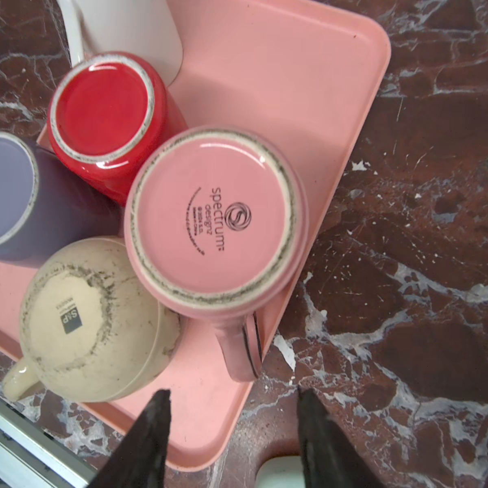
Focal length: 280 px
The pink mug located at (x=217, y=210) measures 7.9 cm across.
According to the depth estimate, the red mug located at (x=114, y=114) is 17.4 cm from the camera.
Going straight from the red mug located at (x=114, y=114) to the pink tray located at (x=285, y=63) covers 16.9 cm.
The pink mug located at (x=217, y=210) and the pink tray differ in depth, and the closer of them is the pink mug.
